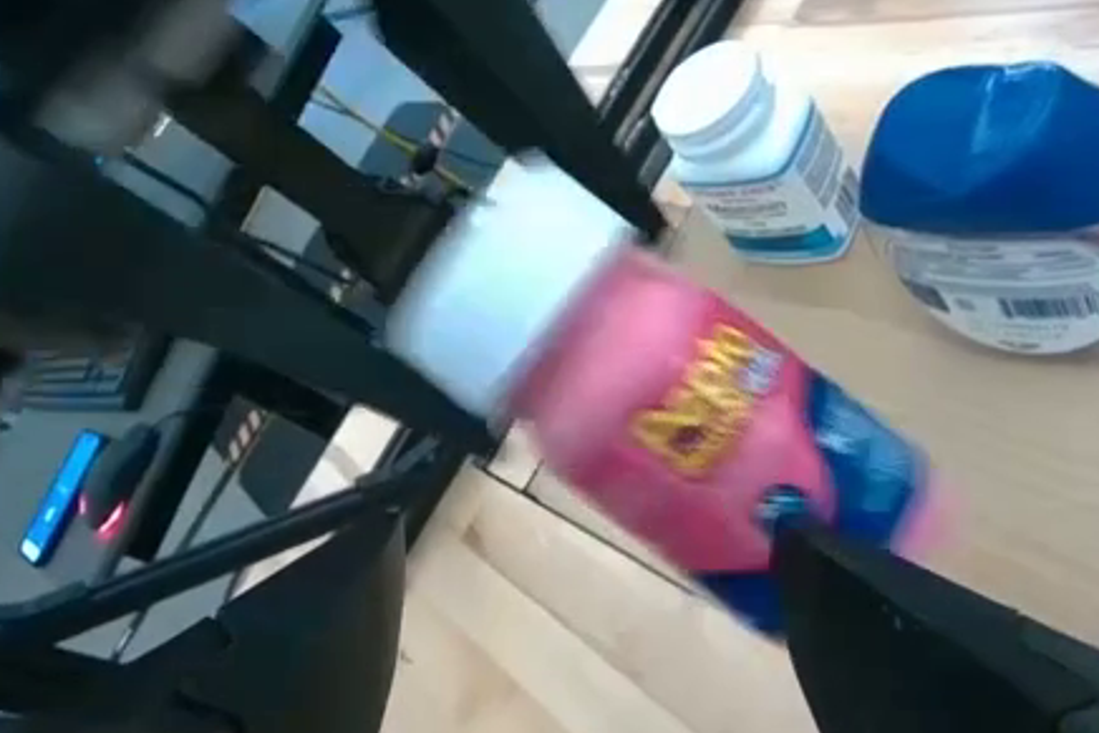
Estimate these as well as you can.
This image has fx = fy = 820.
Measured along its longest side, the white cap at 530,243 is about 1.3 in.
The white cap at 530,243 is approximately 0.8 in in width.
